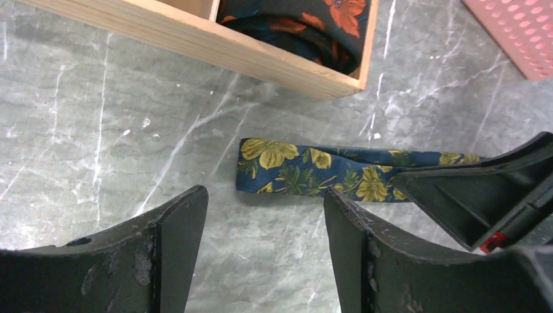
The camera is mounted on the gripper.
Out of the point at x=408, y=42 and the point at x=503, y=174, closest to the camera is the point at x=503, y=174.
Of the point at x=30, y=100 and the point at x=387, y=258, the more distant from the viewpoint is the point at x=30, y=100.
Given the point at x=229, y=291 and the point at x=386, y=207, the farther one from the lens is the point at x=386, y=207.
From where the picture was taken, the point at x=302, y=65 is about 17.9 cm away.
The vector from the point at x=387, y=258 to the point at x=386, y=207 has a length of 23.6 cm.
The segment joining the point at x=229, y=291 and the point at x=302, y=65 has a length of 17.1 cm.
